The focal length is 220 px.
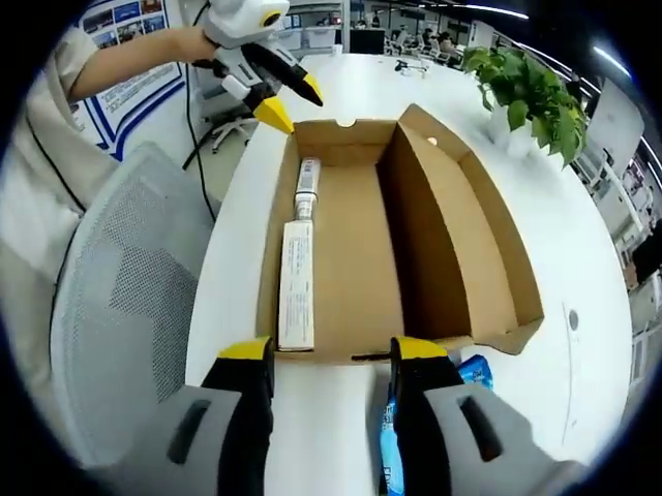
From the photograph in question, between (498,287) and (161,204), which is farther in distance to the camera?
(161,204)

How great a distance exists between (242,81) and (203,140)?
225.9 centimetres

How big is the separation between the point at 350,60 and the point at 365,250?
120.9cm

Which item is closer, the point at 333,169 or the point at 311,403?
the point at 311,403

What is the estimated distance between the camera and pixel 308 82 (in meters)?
0.212

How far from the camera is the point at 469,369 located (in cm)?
14.8

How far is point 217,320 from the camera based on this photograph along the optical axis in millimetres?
220

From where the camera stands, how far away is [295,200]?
275 mm

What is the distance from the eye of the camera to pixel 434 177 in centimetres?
21.9

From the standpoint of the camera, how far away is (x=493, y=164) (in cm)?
36.7

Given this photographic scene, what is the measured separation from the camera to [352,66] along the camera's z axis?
781 mm

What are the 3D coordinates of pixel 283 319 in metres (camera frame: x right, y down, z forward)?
(-0.037, 0.059, 0.160)

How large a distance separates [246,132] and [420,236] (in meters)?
2.047

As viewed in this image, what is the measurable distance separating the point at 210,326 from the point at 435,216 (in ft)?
0.896

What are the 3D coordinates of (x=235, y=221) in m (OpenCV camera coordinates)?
(-0.140, -0.033, 0.294)

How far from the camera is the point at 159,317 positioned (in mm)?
207

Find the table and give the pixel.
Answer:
[590,269]

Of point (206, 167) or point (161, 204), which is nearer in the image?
point (161, 204)
